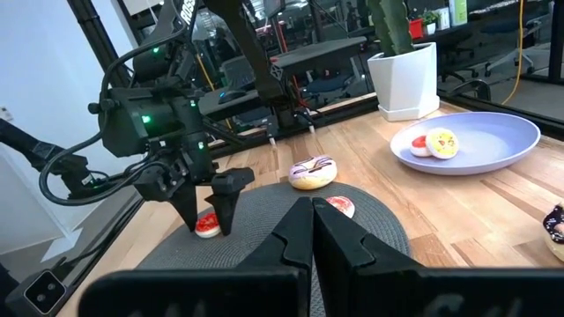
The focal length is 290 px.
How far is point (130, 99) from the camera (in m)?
0.32
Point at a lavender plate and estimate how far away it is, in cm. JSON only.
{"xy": [498, 136], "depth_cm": 43.8}
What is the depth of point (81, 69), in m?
2.75
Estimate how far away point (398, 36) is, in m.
0.59
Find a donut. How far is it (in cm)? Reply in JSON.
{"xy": [312, 172], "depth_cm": 46.7}
